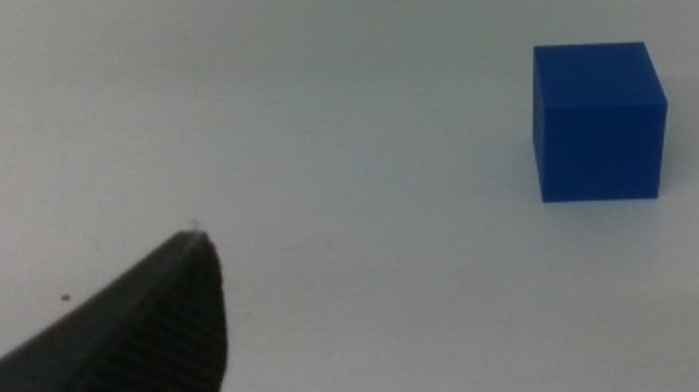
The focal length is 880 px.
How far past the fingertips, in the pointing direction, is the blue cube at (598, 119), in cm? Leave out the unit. 23
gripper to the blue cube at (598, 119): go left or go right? right
